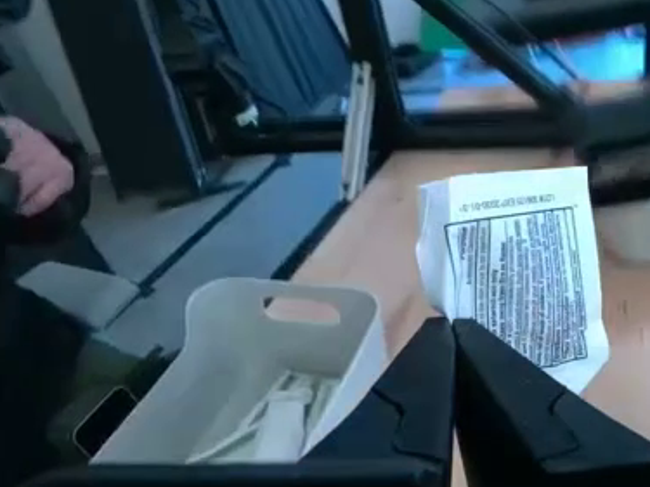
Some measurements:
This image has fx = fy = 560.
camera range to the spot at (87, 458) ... 35.3 centimetres
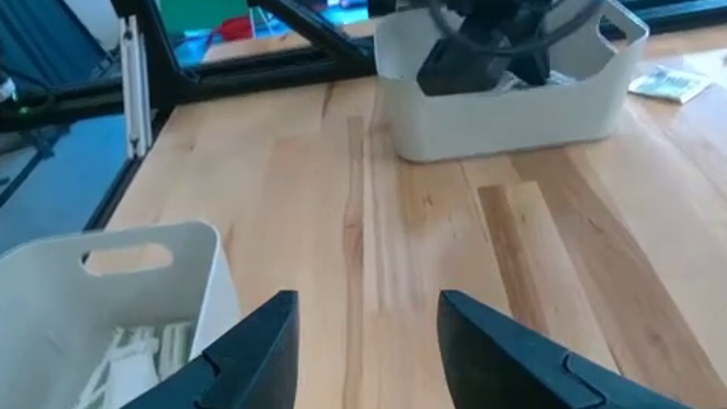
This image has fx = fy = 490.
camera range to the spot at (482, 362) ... 8.2 centimetres
